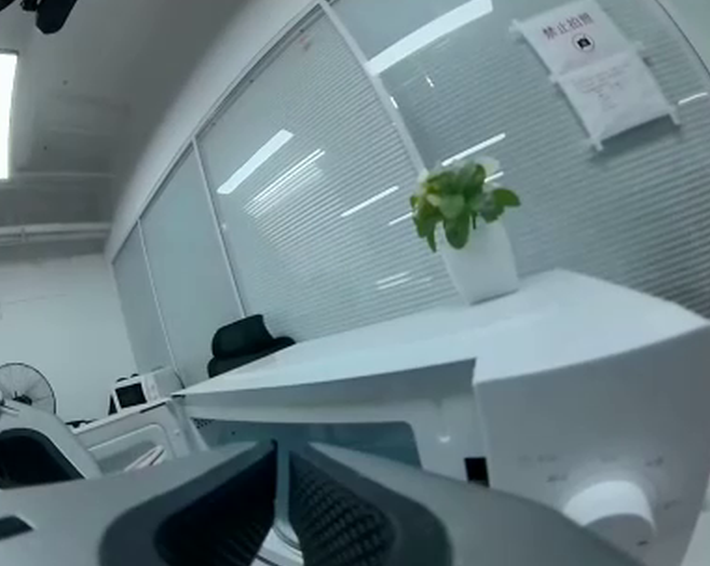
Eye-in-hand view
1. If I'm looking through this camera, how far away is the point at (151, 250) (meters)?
1.853 meters.
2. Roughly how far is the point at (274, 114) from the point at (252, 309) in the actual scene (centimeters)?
96.5 centimeters.
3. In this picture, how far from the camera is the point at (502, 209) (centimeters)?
24.0 centimeters.
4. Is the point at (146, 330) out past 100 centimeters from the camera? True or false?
True.
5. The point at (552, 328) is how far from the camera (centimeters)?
12.7 centimeters.
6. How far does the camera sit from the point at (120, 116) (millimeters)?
1869 millimeters.
